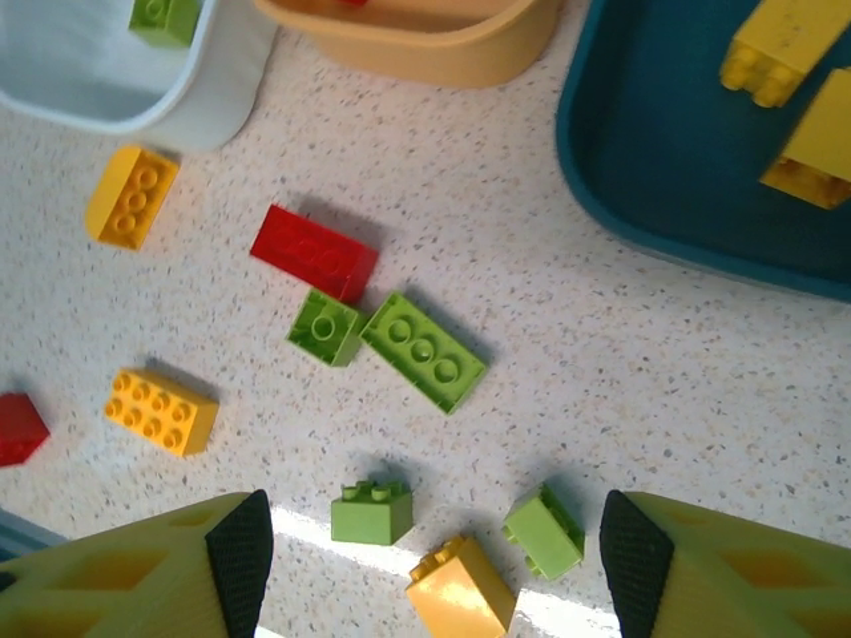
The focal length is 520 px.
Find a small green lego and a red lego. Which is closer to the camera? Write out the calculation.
Small green lego: at (374, 515), depth: about 24.6 cm
Red lego: at (299, 246), depth: about 28.1 cm
Compare the depths: 24.6 < 28.1
Answer: small green lego
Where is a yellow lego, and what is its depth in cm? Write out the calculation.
Pixel: (137, 178)
Endpoints: (106, 242), (150, 151)
Size in the image = sqrt((150 - 106)^2 + (242 - 151)^2) = 101 px
Physical size: about 6.2 cm
Depth = focal length * physical size / size in the image = 520 * 6.2 / 101 = 31.9 cm
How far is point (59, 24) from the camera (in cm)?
33.5
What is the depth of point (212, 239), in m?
0.324
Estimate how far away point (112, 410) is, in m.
0.311
